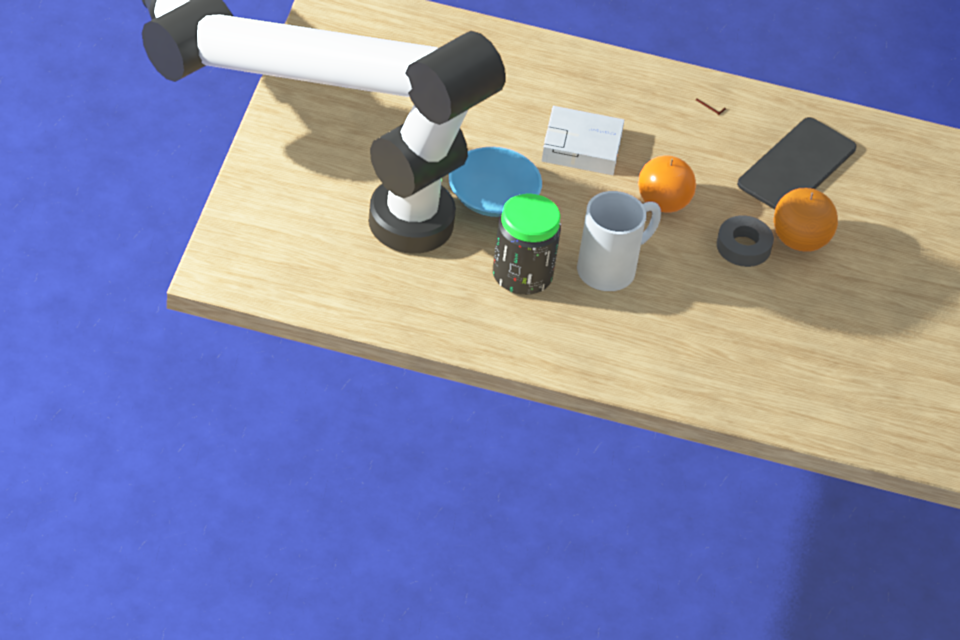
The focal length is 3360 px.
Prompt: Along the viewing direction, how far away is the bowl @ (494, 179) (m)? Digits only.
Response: 3.98

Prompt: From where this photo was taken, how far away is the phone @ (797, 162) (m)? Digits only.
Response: 4.04

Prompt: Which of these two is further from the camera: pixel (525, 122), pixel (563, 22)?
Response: pixel (563, 22)

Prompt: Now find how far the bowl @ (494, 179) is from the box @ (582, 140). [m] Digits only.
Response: 0.12

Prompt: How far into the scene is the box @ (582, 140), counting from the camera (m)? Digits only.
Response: 4.01

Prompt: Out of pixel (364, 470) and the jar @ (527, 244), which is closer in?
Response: jar @ (527, 244)

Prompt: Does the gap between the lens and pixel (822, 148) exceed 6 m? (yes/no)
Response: No

